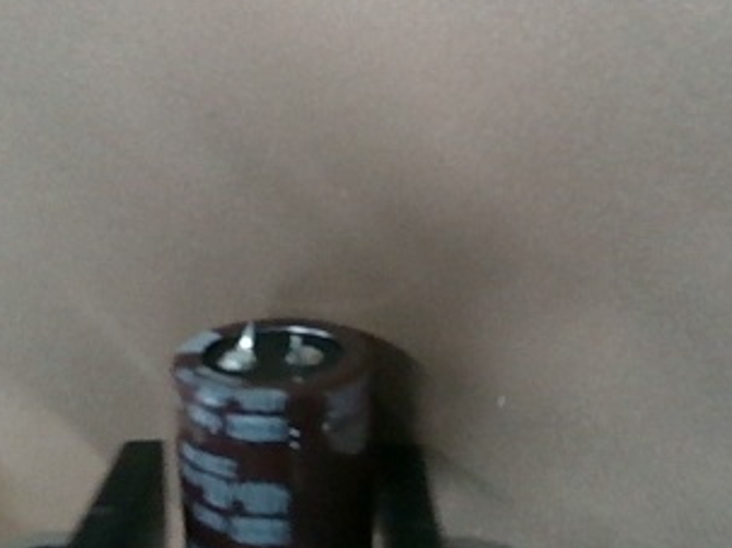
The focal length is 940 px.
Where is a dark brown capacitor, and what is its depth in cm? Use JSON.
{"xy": [274, 392], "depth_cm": 12.9}
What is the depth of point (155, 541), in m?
0.15
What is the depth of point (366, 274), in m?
0.15
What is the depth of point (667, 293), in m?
0.14
